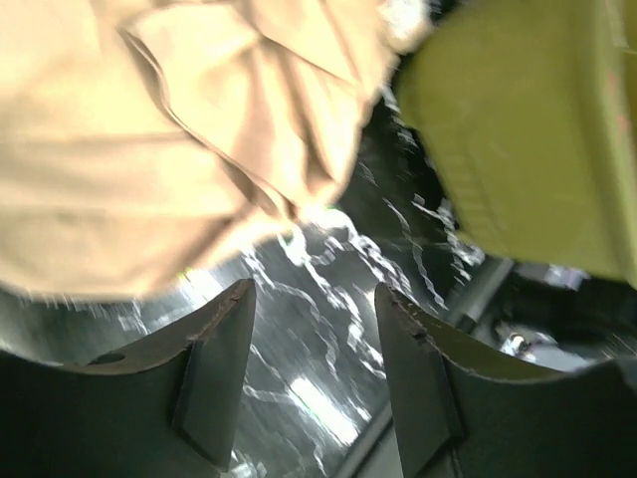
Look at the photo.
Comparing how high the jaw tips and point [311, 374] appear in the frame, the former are higher.
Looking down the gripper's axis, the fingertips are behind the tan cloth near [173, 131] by 5 in.
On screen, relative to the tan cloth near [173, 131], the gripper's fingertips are lower.
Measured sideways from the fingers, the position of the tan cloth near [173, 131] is 3 in to the left.
